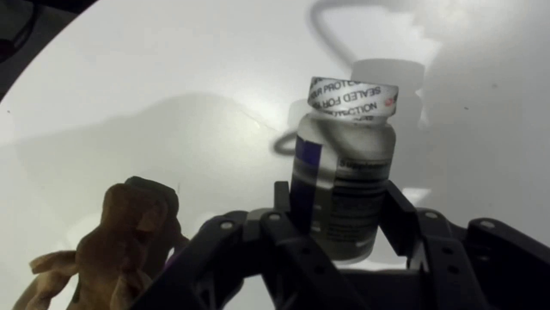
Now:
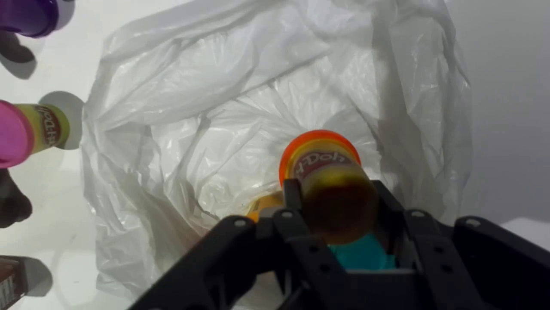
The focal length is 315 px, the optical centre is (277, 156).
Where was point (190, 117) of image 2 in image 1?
out of view
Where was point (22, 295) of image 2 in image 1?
out of view
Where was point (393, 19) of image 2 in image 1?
out of view
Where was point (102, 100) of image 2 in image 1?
out of view
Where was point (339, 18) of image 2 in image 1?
out of view
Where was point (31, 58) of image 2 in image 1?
hidden
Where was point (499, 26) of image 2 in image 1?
out of view
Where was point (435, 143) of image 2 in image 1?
out of view
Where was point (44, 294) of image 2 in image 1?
out of view
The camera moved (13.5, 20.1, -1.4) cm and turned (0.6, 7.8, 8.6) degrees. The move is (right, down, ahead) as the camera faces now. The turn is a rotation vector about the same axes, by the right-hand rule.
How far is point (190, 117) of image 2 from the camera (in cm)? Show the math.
Match in image 1: out of view, so can't triangulate
Depth ≈ 24.4 cm
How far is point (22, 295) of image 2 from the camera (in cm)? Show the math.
Match in image 1: out of view, so can't triangulate
Depth ≈ 31.9 cm
